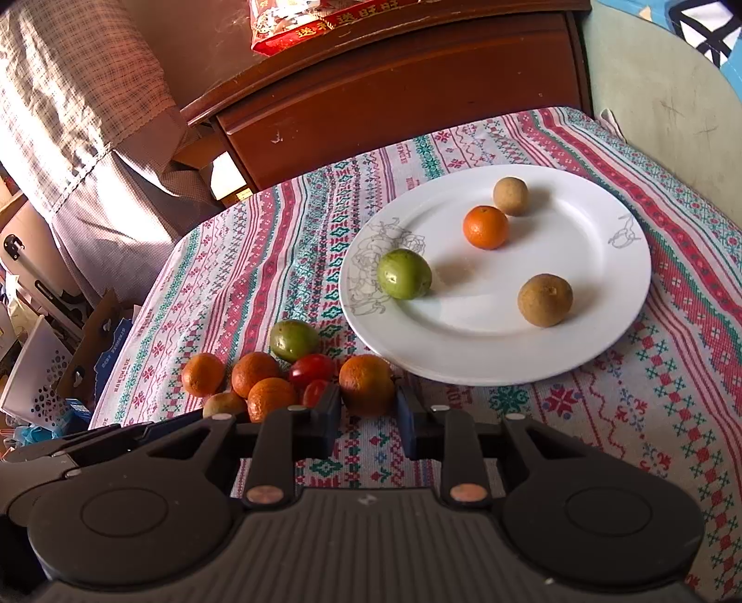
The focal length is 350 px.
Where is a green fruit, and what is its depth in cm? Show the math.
Pixel: (403, 273)
Edges: (377, 274), (431, 274)
Apparent size = 431 − 377 = 54 px
Real size ≈ 3.2 cm
Depth = focal length × real size ÷ apparent size = 350 × 3.2 ÷ 54 = 20.7 cm
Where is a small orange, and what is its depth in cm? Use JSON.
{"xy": [485, 225], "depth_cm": 20.2}
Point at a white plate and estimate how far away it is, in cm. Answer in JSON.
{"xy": [467, 333], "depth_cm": 17.8}
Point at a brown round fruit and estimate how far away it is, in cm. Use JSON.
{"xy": [545, 298], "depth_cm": 14.6}
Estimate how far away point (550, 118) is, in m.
0.305
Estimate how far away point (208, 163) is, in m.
0.555
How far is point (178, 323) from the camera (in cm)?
31.0
